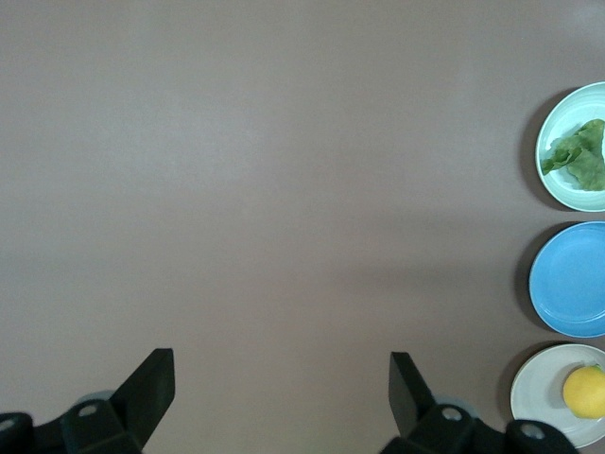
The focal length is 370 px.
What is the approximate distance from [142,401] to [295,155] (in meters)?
0.51

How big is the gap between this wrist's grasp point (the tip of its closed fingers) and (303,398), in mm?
545

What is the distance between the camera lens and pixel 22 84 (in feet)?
1.91

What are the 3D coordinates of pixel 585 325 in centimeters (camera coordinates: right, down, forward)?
(47.1, 15.9, 61.1)

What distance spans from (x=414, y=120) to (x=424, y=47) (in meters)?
0.11

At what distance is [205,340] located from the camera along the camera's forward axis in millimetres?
641

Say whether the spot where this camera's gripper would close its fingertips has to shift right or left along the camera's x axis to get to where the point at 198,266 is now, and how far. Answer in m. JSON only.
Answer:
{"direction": "left", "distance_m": 0.171}

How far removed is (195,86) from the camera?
58.0 centimetres

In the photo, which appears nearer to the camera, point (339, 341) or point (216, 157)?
point (216, 157)

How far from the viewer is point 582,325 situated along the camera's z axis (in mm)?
611

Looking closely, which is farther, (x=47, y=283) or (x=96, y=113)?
(x=47, y=283)

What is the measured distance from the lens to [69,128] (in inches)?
23.24

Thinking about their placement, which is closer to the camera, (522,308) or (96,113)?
(96,113)

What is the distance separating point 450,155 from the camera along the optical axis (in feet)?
1.94

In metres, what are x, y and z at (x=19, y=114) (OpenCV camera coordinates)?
(-0.463, -0.188, 0.588)

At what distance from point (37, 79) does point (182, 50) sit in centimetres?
23.9

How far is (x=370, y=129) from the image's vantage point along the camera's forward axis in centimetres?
58.7

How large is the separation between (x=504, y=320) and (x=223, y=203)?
1.705 ft

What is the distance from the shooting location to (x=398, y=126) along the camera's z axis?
1.923ft

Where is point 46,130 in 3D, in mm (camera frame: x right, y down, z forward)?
(-421, -163, 591)

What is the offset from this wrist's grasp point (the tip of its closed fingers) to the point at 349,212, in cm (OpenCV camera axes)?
(8.3, -9.3, 44.2)

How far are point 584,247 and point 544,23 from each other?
361 millimetres

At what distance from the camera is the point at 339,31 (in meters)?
0.57

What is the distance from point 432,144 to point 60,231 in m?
0.64

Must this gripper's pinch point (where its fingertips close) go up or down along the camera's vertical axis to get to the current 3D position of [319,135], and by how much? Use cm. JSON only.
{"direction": "up", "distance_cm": 21.5}
